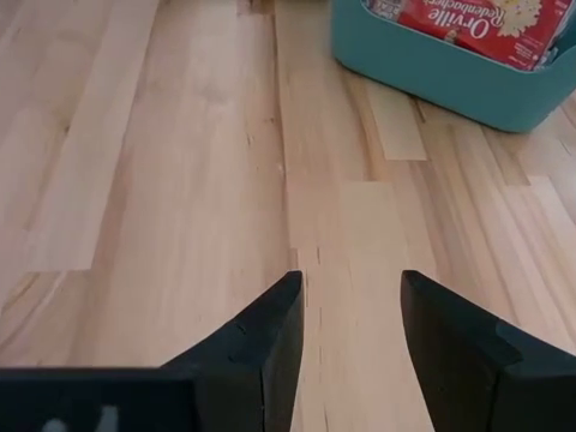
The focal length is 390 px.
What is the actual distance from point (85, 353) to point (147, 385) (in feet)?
0.811

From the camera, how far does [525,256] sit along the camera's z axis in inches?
11.79

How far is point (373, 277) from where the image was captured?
0.283 meters

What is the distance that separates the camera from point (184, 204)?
0.312m

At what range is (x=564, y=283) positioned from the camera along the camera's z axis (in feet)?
0.939

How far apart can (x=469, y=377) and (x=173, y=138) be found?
0.330 m

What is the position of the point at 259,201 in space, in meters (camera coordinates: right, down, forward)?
(-0.022, -0.012, 0.318)

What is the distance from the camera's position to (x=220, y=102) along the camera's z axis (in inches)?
15.03

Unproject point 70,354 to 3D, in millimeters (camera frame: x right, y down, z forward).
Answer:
(-131, 84, 245)

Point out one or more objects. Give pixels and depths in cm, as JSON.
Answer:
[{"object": "basket", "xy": [480, 83], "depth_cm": 33.8}]

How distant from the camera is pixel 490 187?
338mm

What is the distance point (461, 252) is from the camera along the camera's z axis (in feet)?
0.978

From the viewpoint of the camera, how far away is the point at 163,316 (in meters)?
0.260

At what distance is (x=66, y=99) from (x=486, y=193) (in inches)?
15.48

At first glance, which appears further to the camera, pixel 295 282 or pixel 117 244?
pixel 117 244

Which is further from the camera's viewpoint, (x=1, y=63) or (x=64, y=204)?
(x=1, y=63)

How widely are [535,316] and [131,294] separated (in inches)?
11.35
